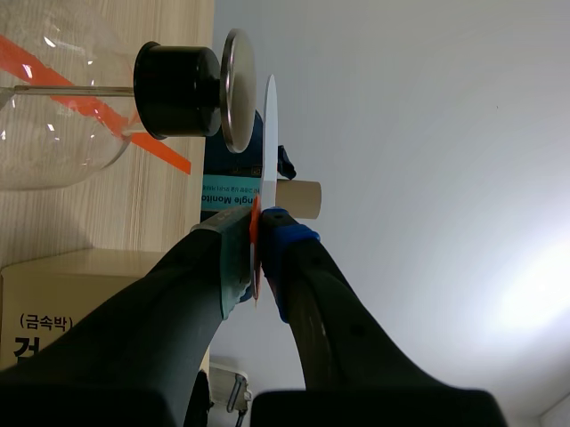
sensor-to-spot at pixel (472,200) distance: 126.9 cm.
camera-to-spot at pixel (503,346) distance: 178.6 cm.
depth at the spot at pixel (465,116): 110.7 cm.
